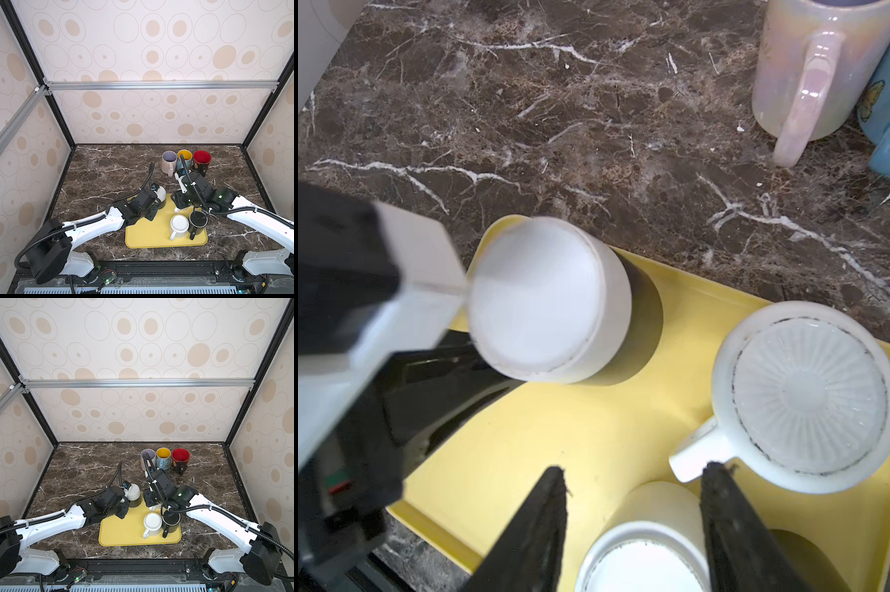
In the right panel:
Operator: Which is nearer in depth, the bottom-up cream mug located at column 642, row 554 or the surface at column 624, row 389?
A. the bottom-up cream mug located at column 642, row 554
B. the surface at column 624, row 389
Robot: A
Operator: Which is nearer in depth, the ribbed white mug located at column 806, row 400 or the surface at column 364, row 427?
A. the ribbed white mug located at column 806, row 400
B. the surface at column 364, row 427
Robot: B
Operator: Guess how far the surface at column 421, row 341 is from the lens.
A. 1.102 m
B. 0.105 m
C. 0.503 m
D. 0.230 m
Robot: B
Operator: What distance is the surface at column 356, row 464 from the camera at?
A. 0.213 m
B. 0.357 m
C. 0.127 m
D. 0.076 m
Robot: C
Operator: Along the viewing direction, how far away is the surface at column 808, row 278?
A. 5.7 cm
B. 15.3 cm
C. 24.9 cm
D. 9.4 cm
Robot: C
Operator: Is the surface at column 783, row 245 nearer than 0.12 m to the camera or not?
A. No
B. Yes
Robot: A
